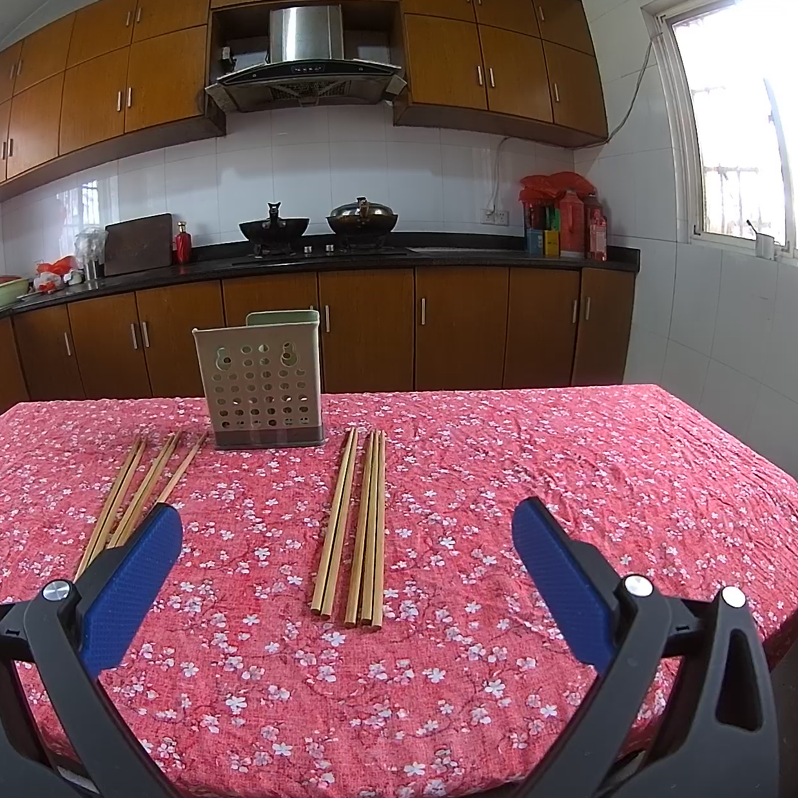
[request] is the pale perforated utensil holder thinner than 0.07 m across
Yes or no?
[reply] No
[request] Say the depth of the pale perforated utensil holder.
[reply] 0.419 m.
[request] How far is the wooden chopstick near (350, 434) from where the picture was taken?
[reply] Approximately 0.471 m.
